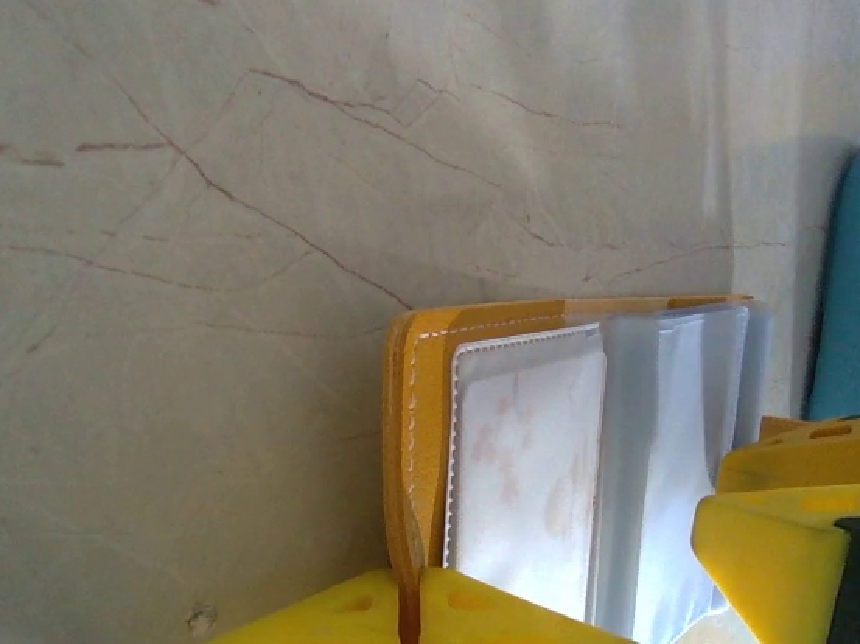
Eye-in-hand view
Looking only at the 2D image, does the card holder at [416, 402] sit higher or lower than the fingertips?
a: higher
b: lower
a
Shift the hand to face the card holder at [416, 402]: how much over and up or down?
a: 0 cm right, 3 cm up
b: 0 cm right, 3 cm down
a
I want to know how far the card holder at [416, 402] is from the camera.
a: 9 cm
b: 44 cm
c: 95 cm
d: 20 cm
a
